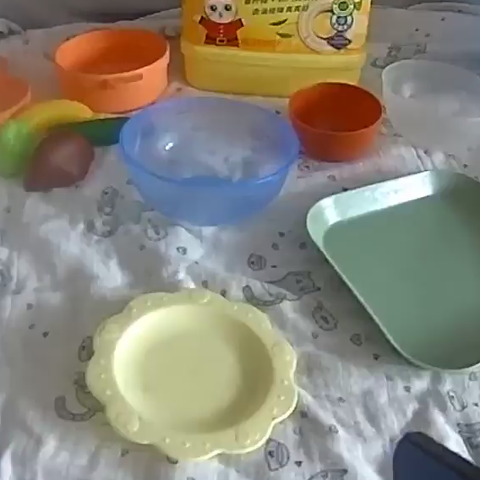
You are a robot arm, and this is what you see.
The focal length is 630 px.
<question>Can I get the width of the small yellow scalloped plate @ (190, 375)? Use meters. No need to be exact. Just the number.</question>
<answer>0.10</answer>
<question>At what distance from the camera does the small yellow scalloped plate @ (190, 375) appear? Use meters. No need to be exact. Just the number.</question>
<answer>0.30</answer>
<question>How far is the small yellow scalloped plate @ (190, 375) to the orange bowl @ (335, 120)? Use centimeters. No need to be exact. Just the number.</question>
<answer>23</answer>
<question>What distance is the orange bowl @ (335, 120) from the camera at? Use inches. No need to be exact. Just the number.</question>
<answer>17</answer>
